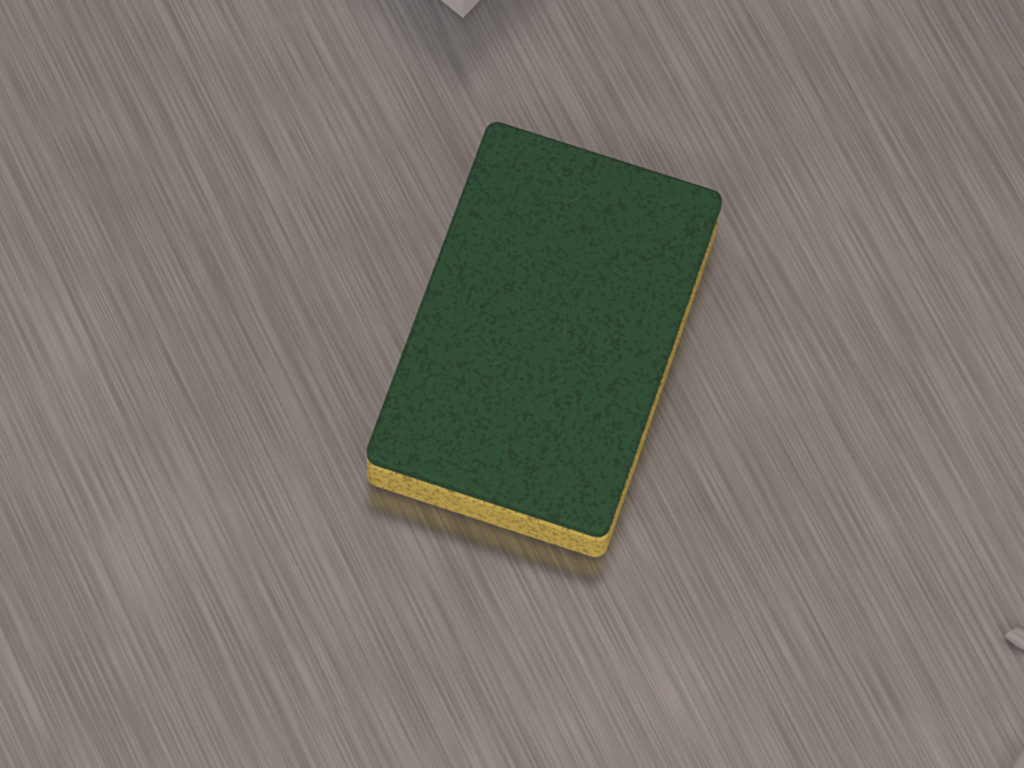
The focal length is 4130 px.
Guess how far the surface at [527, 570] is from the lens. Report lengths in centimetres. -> 122 cm
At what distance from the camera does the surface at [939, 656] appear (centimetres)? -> 121 cm
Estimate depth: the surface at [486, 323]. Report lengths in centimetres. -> 122 cm
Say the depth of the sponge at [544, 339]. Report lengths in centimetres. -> 122 cm
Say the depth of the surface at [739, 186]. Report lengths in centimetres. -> 127 cm
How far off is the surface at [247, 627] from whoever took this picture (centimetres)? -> 121 cm
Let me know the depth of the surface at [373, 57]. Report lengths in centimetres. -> 128 cm
